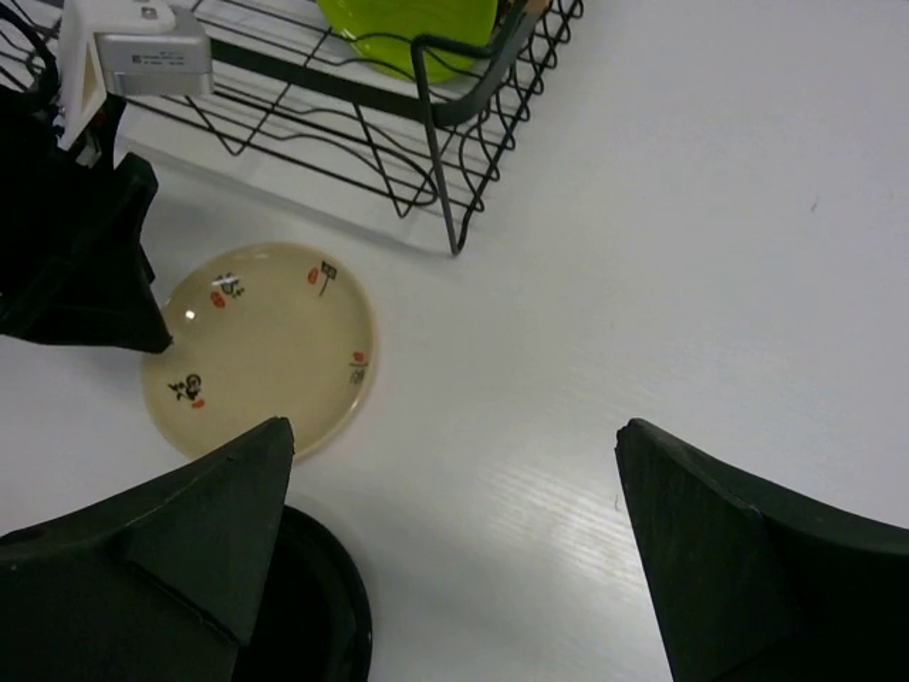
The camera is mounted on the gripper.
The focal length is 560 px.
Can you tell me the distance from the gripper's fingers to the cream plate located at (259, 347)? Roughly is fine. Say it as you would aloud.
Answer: twenty-five centimetres
